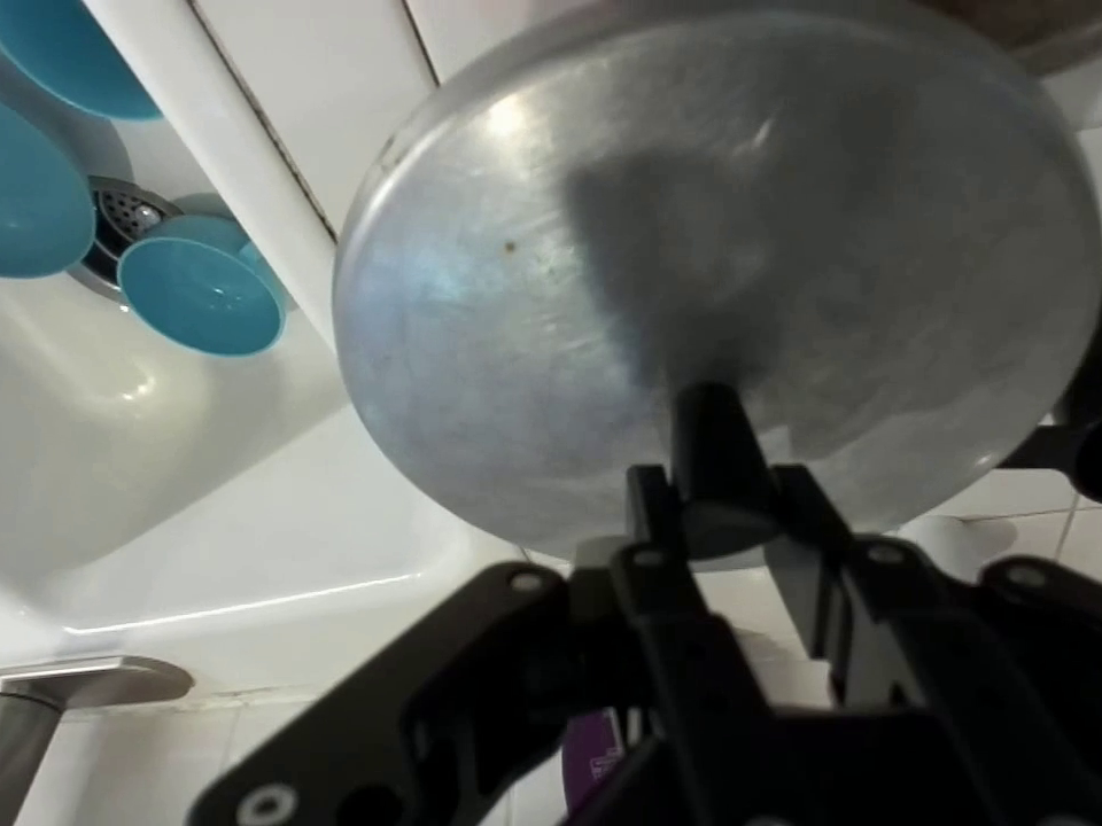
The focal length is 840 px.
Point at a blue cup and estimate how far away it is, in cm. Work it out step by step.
Location: (196, 279)
Opposite edges: (155, 227), (250, 354)
Size in pixels = √((250 − 155)² + (354 − 227)²) = 159 px
True size ≈ 10.1 cm
Distance = focal length × true size / size in pixels = 840 × 10.1 / 159 = 53.4 cm
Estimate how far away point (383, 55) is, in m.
0.242
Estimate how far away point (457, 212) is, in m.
0.144
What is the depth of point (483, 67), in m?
0.135
